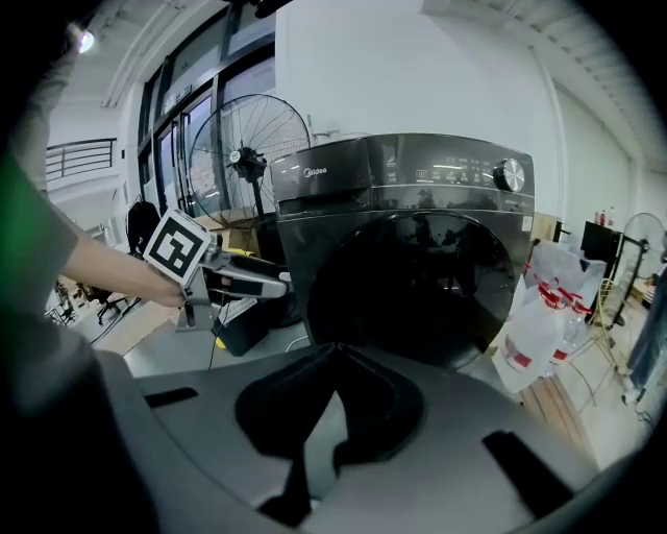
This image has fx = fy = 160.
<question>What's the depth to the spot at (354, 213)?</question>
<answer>283 millimetres.</answer>
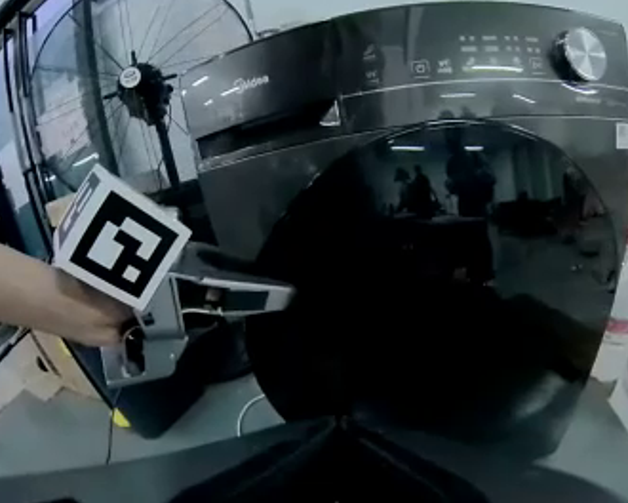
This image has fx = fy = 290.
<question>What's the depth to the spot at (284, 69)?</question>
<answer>306 millimetres.</answer>
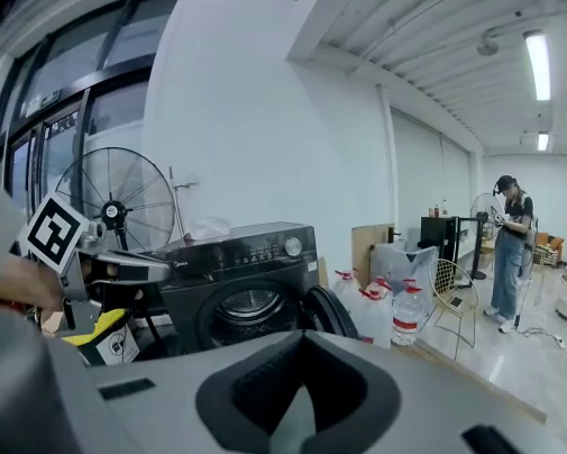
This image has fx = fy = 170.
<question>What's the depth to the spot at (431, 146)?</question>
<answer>2225 millimetres.</answer>
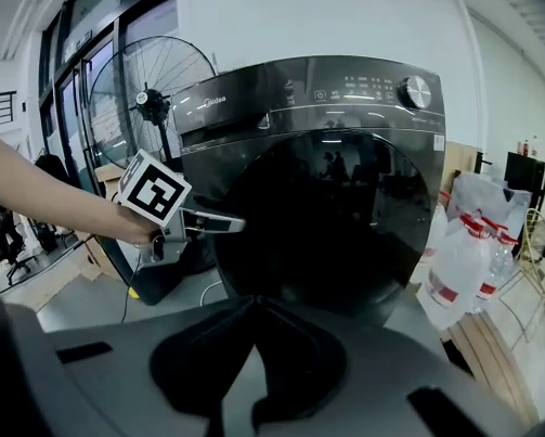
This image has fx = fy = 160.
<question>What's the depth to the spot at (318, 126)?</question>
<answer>263 millimetres.</answer>
